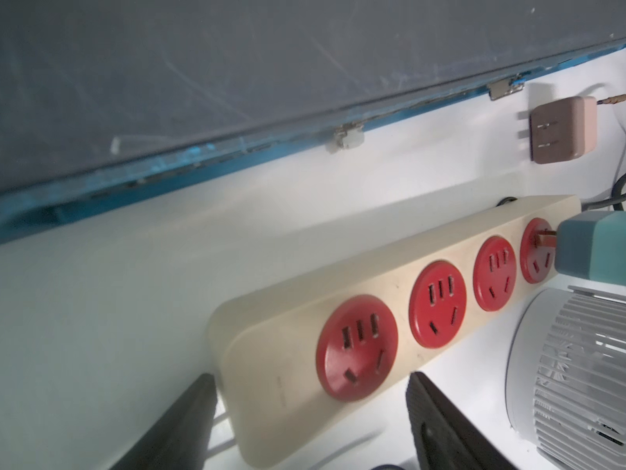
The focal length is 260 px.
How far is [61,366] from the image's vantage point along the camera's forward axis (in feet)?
0.263

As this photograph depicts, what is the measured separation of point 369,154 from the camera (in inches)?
5.21

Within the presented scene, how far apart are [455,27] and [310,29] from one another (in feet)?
0.200

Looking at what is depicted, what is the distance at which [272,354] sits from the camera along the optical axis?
8.3 cm

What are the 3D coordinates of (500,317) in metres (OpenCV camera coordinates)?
(0.145, 0.059, 0.205)

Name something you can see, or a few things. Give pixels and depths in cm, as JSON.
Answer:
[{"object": "power strip", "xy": [281, 333], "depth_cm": 8.4}]

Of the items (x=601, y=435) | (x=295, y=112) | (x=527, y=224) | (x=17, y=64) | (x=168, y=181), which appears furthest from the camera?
(x=601, y=435)

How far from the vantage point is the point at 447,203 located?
0.540 ft

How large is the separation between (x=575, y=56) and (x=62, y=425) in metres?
0.270

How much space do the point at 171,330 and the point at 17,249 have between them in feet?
0.159

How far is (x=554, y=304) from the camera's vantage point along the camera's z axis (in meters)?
0.232

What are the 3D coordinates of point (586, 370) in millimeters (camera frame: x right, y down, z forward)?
(204, 95, 198)

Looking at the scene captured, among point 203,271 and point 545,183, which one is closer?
point 203,271

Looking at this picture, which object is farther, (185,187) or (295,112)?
(185,187)

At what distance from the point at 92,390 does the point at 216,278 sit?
0.049 metres

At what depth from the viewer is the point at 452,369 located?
17.8 cm

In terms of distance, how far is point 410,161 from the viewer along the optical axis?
147 millimetres

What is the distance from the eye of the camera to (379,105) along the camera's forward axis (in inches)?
3.17
